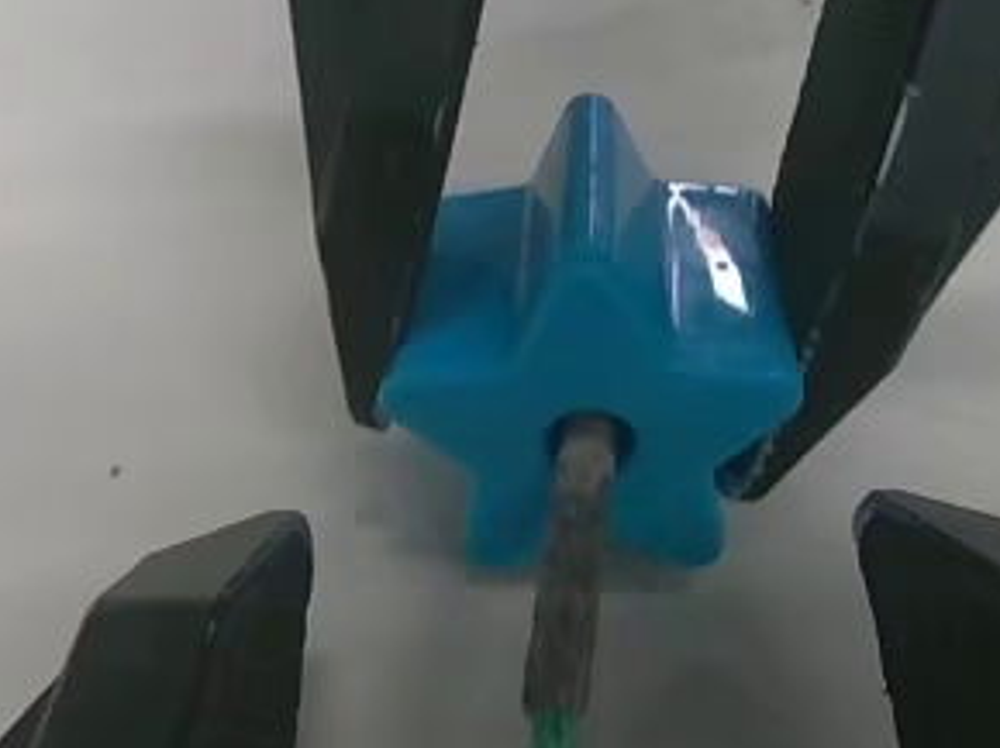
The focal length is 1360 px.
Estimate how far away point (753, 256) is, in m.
0.113
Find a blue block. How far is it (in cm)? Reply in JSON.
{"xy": [608, 287], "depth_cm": 9.9}
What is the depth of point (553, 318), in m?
0.101
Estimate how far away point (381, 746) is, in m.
0.108
